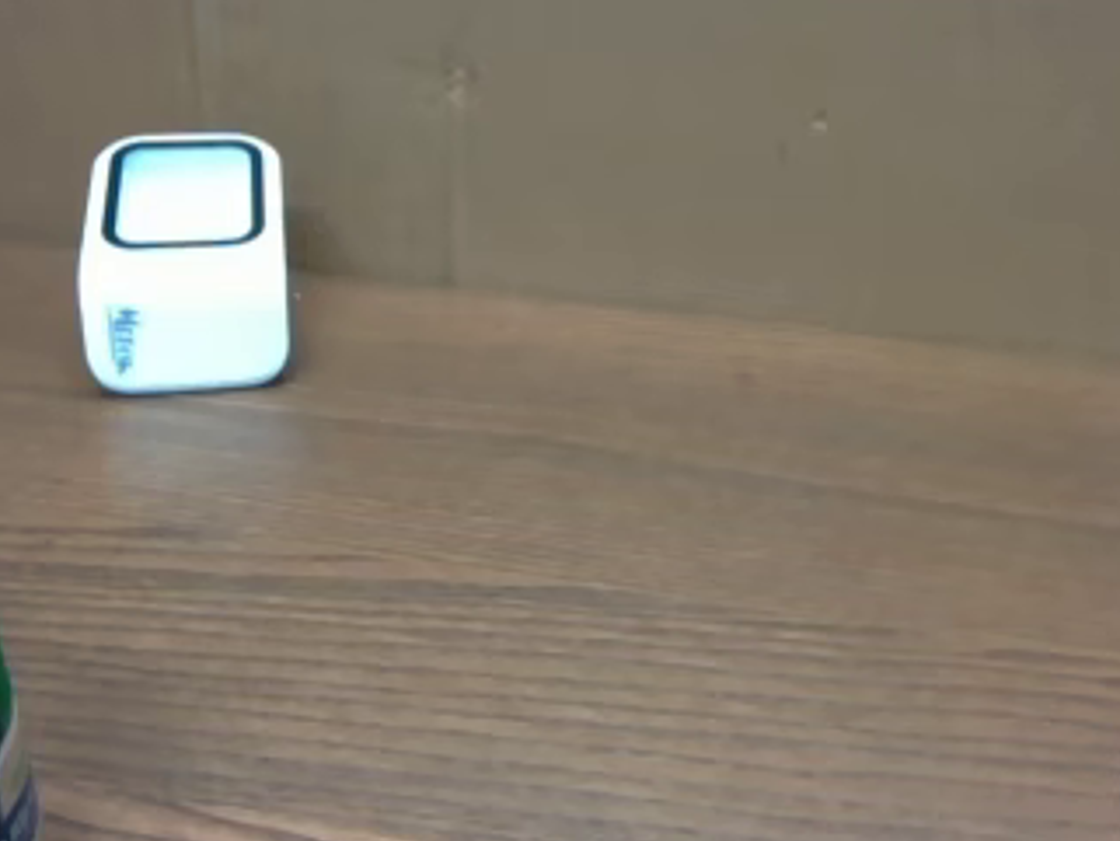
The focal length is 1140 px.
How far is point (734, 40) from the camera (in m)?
0.569
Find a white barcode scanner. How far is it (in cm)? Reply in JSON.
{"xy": [179, 259], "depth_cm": 50.8}
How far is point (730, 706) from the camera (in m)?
0.358
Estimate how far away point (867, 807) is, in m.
0.325
